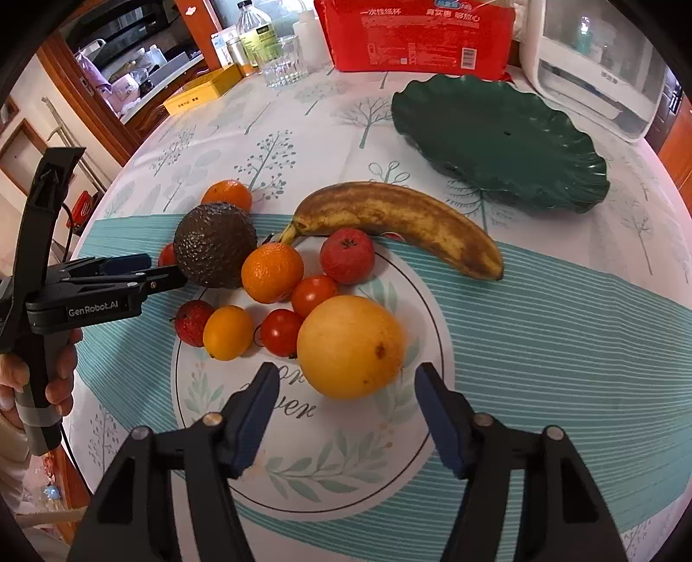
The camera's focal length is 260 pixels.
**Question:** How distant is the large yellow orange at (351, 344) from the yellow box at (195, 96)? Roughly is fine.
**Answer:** approx. 0.62 metres

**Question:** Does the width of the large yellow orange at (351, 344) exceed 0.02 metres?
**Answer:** yes

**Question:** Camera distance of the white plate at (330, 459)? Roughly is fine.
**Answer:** approx. 0.13 metres

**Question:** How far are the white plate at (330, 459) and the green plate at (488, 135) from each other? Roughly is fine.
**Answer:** approx. 0.31 metres

